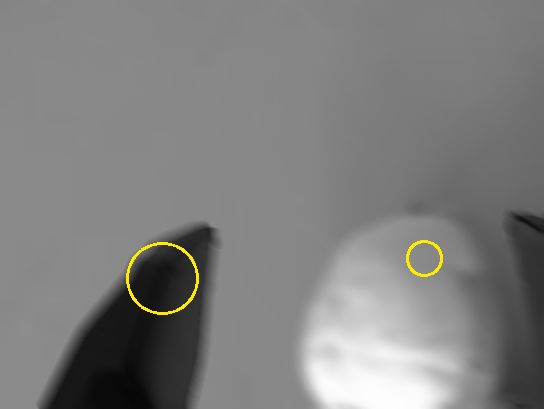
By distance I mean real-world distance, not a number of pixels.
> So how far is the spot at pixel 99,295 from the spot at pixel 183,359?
~0.243 metres
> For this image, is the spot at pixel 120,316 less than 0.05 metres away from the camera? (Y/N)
N
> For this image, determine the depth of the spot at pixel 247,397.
~0.238 metres
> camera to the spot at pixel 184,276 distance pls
~0.105 metres
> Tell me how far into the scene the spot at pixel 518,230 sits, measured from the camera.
~0.113 metres
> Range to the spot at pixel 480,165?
~0.254 metres
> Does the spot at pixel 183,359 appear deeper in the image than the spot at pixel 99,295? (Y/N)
N
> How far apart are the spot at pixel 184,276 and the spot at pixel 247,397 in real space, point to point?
~0.153 metres
